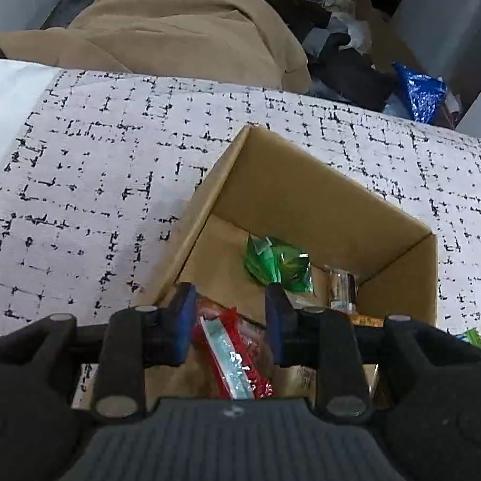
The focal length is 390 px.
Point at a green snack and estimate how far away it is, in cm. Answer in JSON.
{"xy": [272, 259], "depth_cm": 25.3}
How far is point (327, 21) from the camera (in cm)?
131.4
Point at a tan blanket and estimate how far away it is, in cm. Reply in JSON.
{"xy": [178, 26], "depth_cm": 57.1}
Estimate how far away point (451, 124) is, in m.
1.03
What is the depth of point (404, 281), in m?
0.25
